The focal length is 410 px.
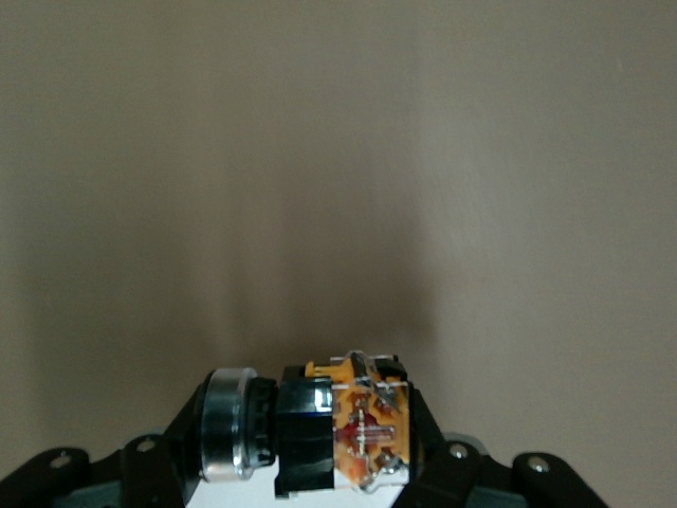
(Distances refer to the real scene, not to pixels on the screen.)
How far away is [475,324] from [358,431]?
0.12 m

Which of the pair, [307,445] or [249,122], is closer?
[307,445]

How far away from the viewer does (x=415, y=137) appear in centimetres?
22.4

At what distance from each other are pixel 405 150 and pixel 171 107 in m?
0.14

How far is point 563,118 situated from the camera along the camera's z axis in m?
0.21

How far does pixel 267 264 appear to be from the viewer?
0.24 m

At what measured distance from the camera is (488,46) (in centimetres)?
21.6

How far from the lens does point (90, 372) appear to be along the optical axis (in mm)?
257

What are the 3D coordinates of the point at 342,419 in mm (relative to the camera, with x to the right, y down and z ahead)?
(0, 50, 124)

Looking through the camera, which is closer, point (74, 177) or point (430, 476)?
point (430, 476)

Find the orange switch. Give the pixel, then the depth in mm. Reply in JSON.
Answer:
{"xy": [339, 433], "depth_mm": 124}

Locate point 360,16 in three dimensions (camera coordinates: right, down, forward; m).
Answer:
(0.011, -0.131, 0.223)

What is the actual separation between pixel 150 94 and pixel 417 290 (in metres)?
0.19

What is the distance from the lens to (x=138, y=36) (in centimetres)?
24.0

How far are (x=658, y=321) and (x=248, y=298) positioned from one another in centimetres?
22.4

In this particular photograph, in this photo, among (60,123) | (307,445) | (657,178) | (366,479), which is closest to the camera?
(366,479)

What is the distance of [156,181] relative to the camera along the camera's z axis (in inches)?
9.60

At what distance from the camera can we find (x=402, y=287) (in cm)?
22.9
